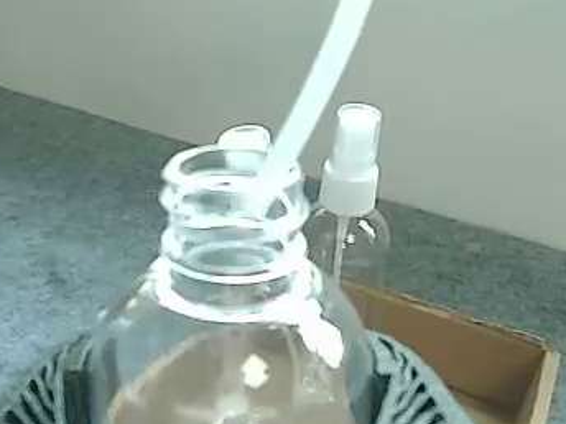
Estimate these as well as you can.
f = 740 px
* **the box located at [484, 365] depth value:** 34 cm
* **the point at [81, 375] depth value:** 11 cm
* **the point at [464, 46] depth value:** 46 cm
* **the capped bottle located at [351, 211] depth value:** 29 cm
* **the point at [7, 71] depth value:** 63 cm
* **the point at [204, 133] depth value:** 57 cm
